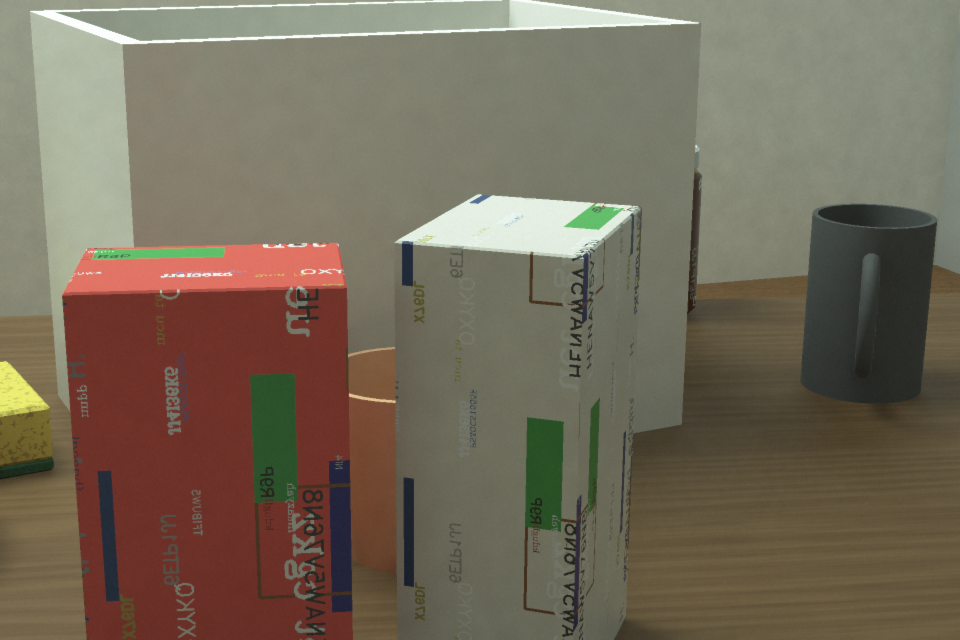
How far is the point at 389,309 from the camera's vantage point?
0.721 metres

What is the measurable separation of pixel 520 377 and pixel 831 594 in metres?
0.211

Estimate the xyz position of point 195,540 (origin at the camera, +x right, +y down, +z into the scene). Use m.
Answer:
(-0.096, 0.074, 0.498)

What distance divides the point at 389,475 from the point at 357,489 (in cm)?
1.9

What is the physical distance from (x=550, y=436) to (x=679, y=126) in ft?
1.052

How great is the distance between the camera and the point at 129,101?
63.8cm

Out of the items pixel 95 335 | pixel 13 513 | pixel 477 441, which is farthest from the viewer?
pixel 13 513

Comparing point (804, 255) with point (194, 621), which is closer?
point (194, 621)

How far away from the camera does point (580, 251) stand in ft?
1.583

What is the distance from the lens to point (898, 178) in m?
3.966

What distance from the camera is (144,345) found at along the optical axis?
1.566ft

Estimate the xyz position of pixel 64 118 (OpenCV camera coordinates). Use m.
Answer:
(-0.212, -0.103, 0.754)

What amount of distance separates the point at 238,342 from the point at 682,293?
37.2 centimetres

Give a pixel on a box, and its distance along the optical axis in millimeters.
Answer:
(515, 419), 498 millimeters

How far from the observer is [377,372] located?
0.676 m

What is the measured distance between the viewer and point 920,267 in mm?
845

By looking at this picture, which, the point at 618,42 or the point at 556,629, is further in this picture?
the point at 618,42

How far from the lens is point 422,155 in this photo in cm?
70.9
